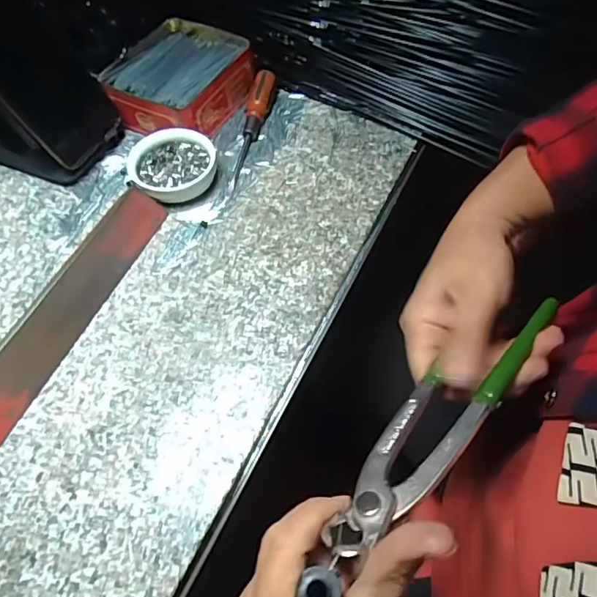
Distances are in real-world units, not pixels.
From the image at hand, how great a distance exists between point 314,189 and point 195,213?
0.106 m

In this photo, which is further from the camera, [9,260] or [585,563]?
[9,260]

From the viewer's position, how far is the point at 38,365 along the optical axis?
0.371 metres

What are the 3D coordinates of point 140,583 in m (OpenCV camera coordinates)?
(-0.088, 0.160, 0.299)

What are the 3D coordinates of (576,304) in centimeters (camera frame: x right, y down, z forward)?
(20.0, 0.4, 34.4)

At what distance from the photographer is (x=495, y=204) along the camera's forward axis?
0.314 meters

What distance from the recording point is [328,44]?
1.701 ft

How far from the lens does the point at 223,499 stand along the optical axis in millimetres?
320

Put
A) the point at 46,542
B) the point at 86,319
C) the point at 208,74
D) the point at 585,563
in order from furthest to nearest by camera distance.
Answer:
the point at 208,74, the point at 86,319, the point at 46,542, the point at 585,563

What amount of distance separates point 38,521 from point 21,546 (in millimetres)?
14

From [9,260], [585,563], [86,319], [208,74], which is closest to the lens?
[585,563]

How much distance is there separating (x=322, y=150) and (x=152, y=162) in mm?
155

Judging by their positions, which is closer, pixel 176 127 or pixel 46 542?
pixel 46 542

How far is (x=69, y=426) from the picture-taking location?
352 mm

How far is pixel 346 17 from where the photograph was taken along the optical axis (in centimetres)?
51.6

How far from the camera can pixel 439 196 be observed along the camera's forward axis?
29.02 inches

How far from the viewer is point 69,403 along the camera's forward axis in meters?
0.362

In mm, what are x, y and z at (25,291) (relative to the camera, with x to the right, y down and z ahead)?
(-210, -6, 416)

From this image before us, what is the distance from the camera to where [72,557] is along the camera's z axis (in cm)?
31.0

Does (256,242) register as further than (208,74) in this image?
No

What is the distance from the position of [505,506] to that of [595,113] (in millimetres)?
267

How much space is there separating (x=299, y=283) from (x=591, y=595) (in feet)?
0.881

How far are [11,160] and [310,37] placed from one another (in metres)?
0.313
